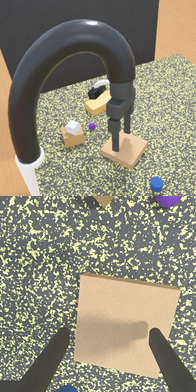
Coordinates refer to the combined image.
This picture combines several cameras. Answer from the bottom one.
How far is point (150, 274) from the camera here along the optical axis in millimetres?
184

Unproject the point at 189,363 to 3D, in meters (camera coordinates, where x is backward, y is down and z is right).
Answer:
(-0.199, 0.091, 0.119)

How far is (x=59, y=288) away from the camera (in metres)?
0.21

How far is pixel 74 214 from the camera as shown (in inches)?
7.36

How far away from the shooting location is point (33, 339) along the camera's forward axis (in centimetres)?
24.2

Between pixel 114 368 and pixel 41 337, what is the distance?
11.4cm

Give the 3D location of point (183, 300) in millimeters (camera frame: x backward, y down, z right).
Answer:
(-182, 7, 101)

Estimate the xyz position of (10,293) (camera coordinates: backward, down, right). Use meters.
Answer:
(-0.231, 0.000, -0.121)

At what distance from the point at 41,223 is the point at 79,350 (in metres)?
0.16

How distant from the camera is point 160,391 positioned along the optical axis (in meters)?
0.22

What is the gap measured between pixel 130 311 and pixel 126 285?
2.9 cm

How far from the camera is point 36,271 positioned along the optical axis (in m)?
0.21

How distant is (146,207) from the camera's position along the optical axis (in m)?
0.17

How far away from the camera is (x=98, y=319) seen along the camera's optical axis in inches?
7.24

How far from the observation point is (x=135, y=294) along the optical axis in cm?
16.8
